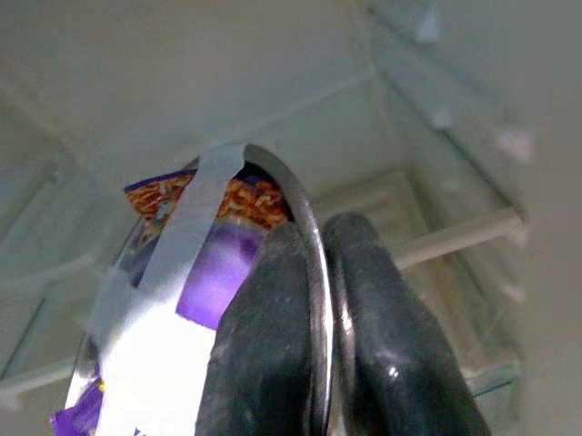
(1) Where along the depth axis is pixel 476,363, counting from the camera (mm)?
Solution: roughly 289 mm
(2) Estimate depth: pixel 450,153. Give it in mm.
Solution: roughly 256 mm
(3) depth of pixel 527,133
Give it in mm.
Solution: roughly 151 mm
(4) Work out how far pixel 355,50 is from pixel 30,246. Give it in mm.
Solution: roughly 345 mm
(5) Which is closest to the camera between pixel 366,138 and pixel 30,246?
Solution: pixel 30,246
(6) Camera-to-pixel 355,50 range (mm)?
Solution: roughly 340 mm
